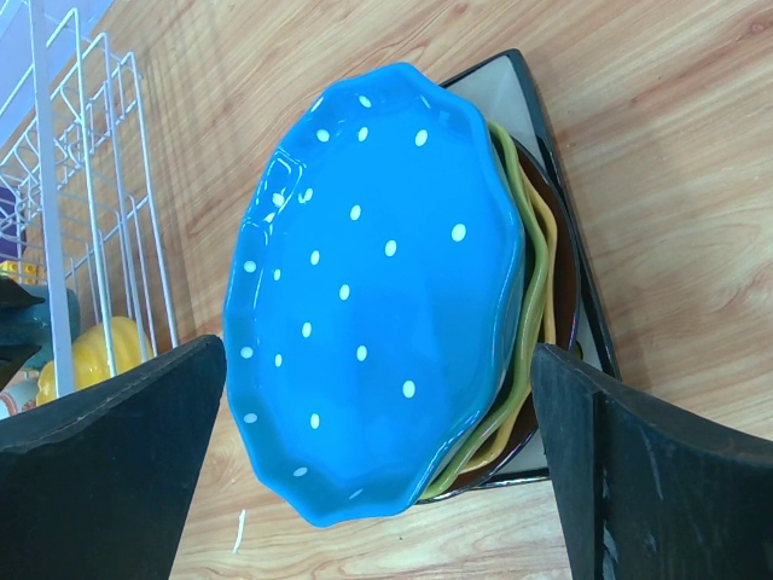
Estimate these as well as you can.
How far does the TCP still need to travel forward to reach the level of the blue-dotted plate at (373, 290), in mm? No need to be exact. Number only. 63
Tell me the sideways offset of the blue-dotted plate relative to the end effector. (in mm) No need to be exact. 4 left
